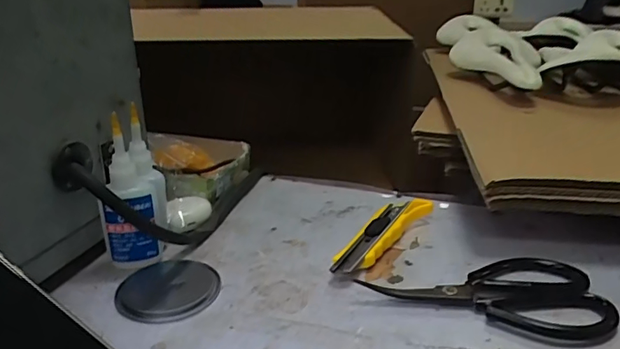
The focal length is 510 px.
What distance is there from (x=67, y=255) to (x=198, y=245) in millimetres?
117

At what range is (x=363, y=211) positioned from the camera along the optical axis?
56.1 centimetres

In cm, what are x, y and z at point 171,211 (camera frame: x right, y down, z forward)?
(-13.7, 3.7, 50.5)

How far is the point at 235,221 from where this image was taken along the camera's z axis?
1.779ft

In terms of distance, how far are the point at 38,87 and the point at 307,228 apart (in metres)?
0.276

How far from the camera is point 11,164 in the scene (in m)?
0.358

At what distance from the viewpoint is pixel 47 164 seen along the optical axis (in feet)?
1.293

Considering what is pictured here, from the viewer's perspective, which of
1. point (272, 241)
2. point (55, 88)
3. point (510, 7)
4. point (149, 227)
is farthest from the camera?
point (510, 7)

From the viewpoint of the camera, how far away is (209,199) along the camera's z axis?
54.0cm

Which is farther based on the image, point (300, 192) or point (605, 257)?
point (300, 192)

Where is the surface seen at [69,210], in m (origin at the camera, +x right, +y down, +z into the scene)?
(-0.204, 0.030, 0.431)

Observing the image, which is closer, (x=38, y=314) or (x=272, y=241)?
(x=38, y=314)

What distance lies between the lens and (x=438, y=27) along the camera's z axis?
42.30 inches

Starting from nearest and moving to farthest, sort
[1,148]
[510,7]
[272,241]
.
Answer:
[1,148] < [272,241] < [510,7]

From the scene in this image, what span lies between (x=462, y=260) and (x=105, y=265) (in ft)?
1.046

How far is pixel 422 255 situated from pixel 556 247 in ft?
0.416

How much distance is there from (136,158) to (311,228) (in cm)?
18.7

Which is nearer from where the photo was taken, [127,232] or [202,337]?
[202,337]

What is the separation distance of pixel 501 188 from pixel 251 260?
0.754 ft

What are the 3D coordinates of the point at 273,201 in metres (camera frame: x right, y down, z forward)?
(-0.042, 0.031, 0.582)

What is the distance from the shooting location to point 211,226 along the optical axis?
0.529 m

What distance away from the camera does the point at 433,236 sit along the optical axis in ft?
1.652

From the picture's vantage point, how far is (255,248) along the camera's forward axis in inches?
19.19
